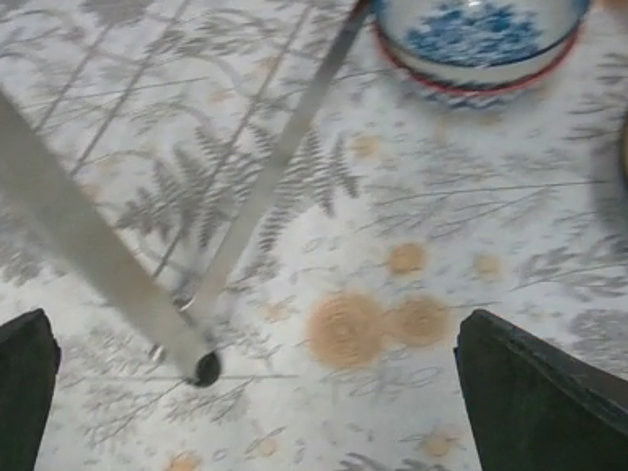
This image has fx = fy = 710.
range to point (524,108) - 452 millimetres
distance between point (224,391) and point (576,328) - 195 millimetres
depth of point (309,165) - 451 millimetres
